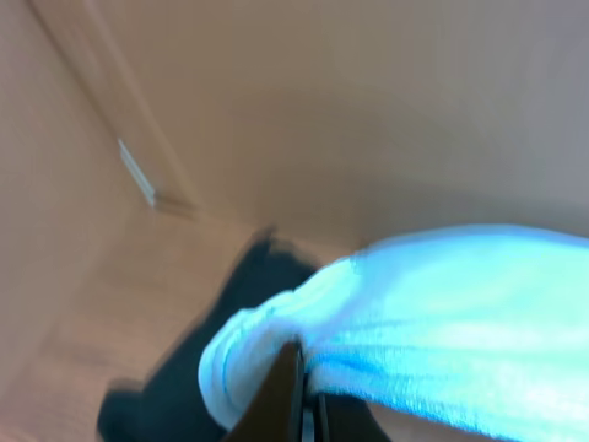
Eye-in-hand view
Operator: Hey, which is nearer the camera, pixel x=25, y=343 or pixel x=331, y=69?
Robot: Pixel x=331, y=69 is closer.
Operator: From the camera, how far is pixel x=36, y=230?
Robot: Estimated at 52.9 centimetres.
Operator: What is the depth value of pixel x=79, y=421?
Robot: Estimated at 51.8 centimetres.
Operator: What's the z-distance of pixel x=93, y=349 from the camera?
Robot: Its depth is about 57.2 centimetres.
